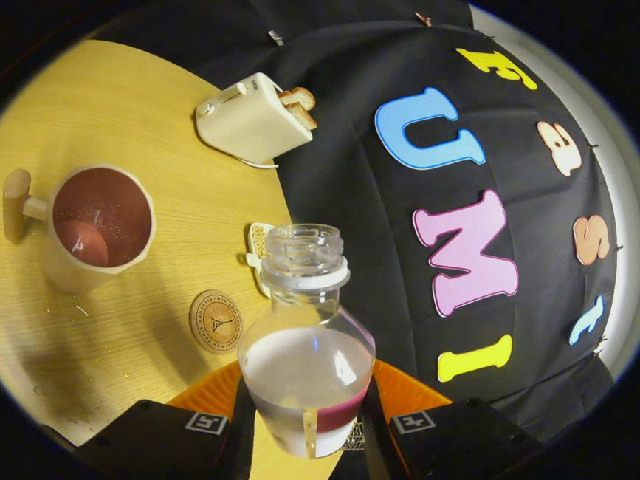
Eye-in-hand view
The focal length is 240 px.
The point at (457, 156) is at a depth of 593 mm.
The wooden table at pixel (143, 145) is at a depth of 263 mm.
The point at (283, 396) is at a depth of 77 mm.
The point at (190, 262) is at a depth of 283 mm.
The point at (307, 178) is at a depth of 706 mm.
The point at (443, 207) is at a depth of 617 mm.
